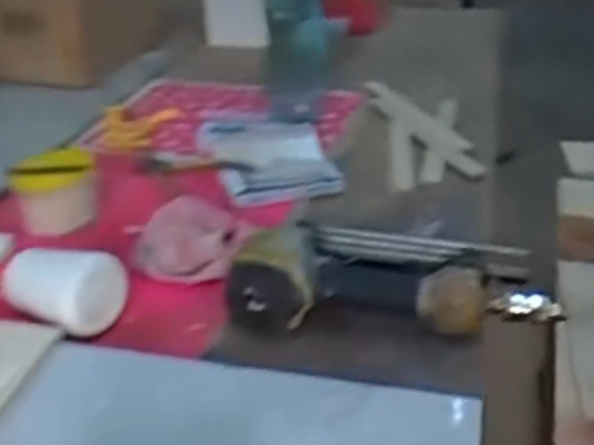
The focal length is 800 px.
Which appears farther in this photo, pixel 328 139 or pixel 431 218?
pixel 328 139

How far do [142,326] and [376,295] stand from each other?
19.1cm

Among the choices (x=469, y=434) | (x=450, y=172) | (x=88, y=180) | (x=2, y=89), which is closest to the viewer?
(x=469, y=434)

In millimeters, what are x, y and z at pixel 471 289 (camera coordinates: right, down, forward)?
(132, 51, 609)

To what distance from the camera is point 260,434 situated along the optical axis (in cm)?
52.2

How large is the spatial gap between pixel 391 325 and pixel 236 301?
122 mm

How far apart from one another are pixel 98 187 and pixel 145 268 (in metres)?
0.149

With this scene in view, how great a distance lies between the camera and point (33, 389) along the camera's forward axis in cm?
56.0

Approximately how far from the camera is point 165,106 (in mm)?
1133

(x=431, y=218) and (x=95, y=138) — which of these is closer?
(x=431, y=218)

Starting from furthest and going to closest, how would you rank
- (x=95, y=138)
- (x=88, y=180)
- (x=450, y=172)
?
(x=95, y=138), (x=450, y=172), (x=88, y=180)

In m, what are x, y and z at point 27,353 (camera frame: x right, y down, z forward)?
(-0.200, 0.098, 0.601)

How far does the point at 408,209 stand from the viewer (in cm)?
84.3

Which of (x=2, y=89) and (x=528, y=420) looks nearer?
(x=528, y=420)

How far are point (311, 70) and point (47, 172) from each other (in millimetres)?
448

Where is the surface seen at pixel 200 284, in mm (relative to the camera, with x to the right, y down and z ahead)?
(-85, 54, 710)

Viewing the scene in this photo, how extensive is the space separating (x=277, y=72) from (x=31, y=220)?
0.425 meters

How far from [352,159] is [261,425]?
474 millimetres

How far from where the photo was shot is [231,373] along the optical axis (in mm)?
574

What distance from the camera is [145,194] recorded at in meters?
0.868

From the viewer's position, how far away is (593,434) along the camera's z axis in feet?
2.223

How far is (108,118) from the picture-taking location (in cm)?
104.9

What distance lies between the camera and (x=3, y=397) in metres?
0.559
